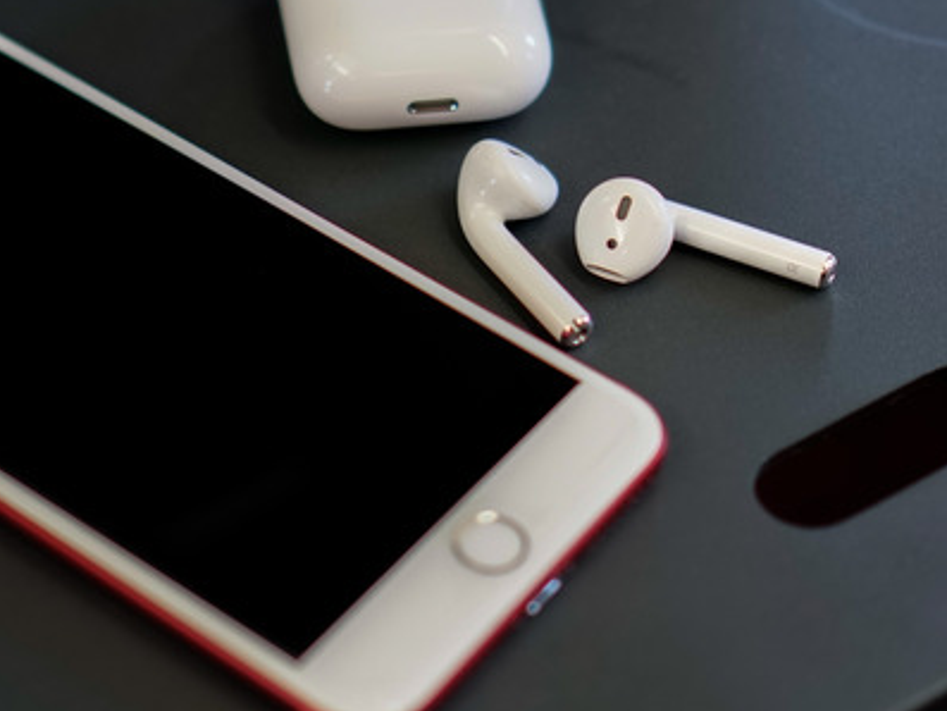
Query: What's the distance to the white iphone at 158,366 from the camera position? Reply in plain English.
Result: Around 43.4 centimetres.
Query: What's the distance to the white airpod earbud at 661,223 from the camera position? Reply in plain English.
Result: Around 44.3 centimetres.
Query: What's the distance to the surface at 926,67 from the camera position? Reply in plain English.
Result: Around 47.6 centimetres.
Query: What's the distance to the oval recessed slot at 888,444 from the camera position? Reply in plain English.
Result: Around 44.3 centimetres.
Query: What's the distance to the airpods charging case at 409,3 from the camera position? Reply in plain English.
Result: Around 46.2 centimetres.
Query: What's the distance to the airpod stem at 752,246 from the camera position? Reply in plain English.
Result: Around 44.5 centimetres.
